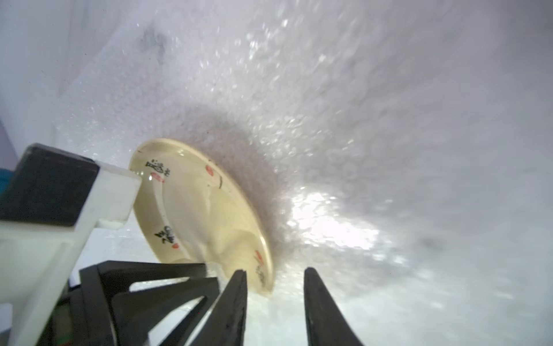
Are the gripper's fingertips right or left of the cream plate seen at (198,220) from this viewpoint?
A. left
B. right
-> B.
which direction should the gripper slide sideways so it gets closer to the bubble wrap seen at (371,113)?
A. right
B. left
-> A.
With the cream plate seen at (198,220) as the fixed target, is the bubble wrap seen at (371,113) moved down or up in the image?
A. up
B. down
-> B.
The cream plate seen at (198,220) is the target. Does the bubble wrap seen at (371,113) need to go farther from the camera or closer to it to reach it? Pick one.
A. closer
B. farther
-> B.
